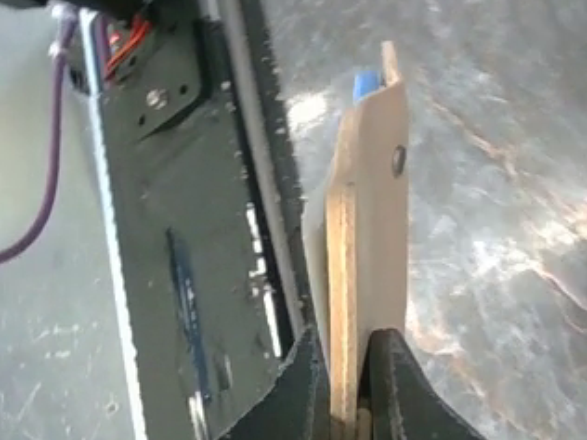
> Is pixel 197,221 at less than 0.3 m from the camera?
no
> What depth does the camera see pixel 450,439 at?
8.9 cm
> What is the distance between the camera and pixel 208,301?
43.6 cm
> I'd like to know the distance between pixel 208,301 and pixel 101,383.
11.3 cm
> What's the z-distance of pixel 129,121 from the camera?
49.5 cm
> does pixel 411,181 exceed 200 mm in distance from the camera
yes
